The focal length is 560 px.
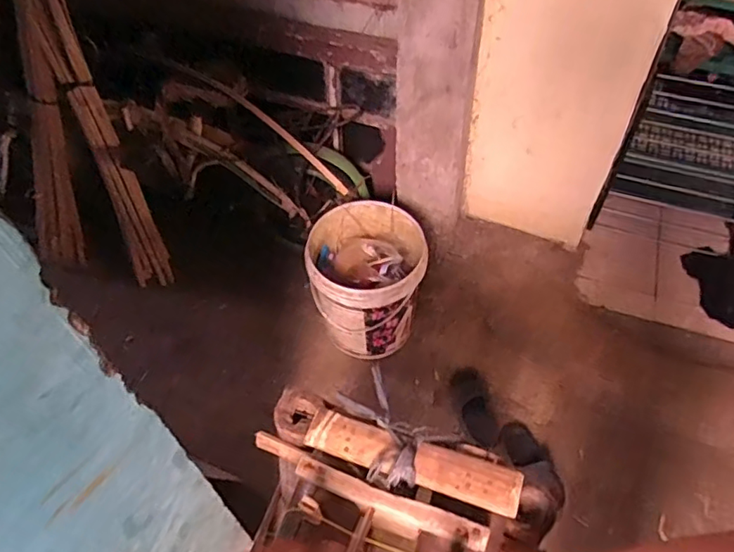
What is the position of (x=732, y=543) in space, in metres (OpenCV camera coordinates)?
(0.279, 0.204, 0.430)

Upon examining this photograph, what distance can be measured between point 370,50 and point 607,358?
108.7 centimetres

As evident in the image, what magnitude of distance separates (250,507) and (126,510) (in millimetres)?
704

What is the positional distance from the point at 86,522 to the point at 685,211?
1.86 meters

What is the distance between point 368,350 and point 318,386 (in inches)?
10.33

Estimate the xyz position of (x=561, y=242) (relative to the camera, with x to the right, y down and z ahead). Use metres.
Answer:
(0.634, -0.109, 1.840)

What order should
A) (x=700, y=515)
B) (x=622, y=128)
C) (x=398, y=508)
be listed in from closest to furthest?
(x=398, y=508)
(x=700, y=515)
(x=622, y=128)

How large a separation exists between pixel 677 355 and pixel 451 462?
1381 millimetres

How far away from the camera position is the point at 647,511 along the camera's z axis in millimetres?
1393

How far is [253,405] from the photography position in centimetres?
169.8

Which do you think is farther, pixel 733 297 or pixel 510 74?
pixel 733 297

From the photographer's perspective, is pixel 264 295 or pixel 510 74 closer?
pixel 510 74

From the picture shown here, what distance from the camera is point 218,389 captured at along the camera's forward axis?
66.10 inches

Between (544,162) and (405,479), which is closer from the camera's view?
(405,479)

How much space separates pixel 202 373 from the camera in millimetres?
1674

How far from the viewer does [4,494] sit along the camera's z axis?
497mm

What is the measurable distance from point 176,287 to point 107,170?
16.53 inches

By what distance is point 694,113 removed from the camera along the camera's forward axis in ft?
5.37

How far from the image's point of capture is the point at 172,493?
78.9 cm

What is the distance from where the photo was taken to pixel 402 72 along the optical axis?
4.385ft

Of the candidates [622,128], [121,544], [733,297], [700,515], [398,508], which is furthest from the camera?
[733,297]

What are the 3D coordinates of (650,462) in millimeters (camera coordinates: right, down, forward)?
(731, 479, 1454)

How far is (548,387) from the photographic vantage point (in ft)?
5.23
